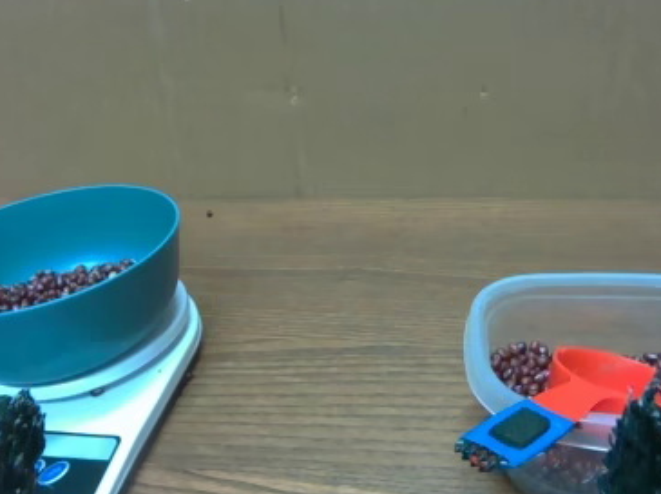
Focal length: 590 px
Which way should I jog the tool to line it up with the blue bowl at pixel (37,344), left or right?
left
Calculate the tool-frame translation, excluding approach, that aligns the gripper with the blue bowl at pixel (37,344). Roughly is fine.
left 6 in and down 5 in
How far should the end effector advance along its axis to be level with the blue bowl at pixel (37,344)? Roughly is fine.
7 in
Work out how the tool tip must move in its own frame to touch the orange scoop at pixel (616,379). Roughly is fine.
right 5 in, down 5 in and forward 6 in
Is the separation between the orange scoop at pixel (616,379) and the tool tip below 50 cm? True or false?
true
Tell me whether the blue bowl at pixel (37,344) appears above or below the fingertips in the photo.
above
